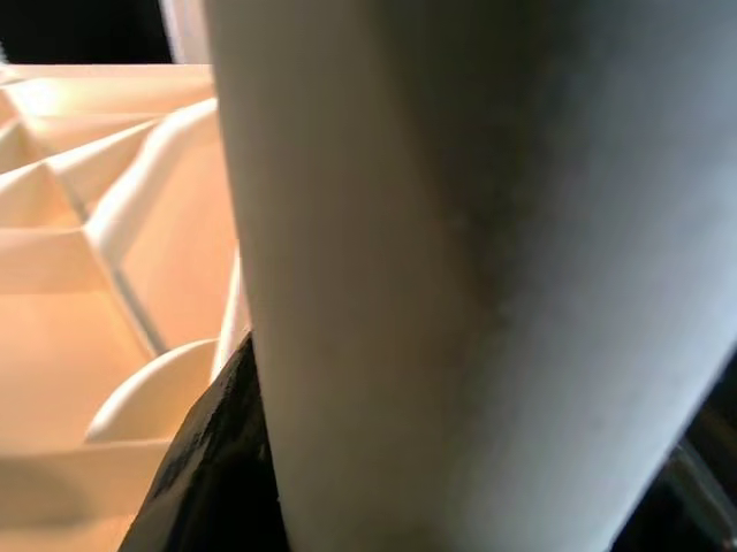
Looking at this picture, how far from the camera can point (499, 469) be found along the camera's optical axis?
2.14 inches

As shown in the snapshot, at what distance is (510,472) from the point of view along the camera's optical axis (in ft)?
0.178

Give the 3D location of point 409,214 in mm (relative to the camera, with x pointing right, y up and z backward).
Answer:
(4, 5, -44)

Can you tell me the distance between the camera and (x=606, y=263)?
1.74 inches

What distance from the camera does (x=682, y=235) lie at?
4.4 cm

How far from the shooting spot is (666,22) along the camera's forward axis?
0.119ft

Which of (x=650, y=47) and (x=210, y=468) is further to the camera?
(x=210, y=468)

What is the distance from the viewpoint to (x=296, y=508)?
6.1cm

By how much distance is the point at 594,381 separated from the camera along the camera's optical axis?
50 mm

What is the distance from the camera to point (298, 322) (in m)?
0.054

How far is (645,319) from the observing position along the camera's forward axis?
47mm

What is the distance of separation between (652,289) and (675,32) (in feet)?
0.076

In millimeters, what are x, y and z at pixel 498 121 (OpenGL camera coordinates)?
(11, 13, -39)

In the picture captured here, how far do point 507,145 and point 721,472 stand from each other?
0.170ft

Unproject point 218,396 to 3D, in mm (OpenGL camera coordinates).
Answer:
(-21, -17, -64)

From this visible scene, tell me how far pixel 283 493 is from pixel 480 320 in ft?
0.122
